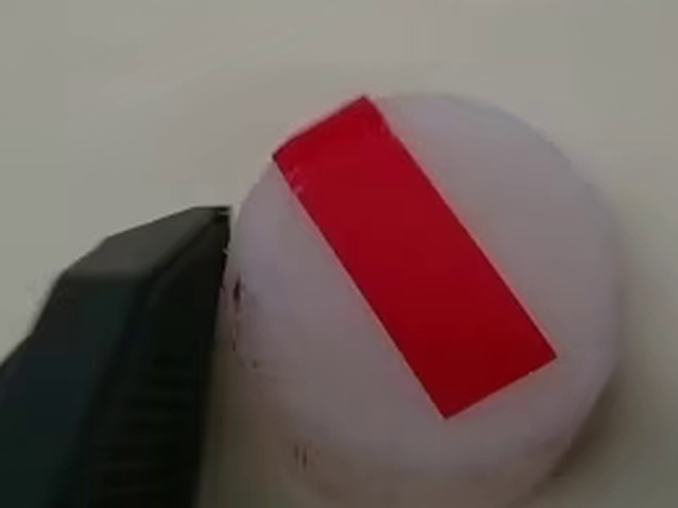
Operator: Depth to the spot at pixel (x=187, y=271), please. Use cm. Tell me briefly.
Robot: The range from the camera to the spot at pixel (x=187, y=271) is 8.1 centimeters.
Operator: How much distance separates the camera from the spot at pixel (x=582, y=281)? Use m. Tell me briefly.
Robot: The spot at pixel (x=582, y=281) lies at roughly 0.091 meters from the camera.
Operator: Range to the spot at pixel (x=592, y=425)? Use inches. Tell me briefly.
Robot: The spot at pixel (x=592, y=425) has a depth from the camera of 3.9 inches.
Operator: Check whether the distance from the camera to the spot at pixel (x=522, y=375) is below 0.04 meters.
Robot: Nope
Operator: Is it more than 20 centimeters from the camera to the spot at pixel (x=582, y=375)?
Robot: Nope
